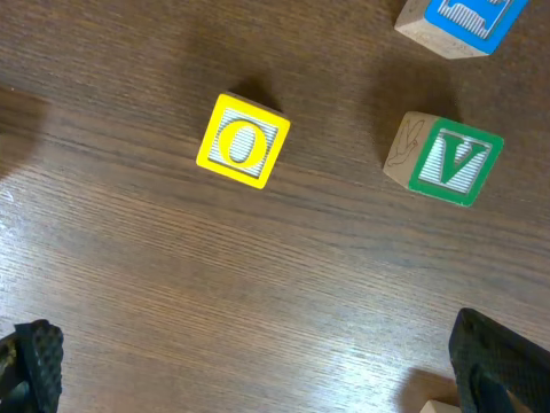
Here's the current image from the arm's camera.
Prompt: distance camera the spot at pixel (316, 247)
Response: about 19.8 centimetres

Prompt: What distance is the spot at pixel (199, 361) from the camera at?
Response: about 21.9 centimetres

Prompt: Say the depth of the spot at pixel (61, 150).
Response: about 17.5 centimetres

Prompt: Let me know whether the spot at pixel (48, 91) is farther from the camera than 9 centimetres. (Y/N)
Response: Y

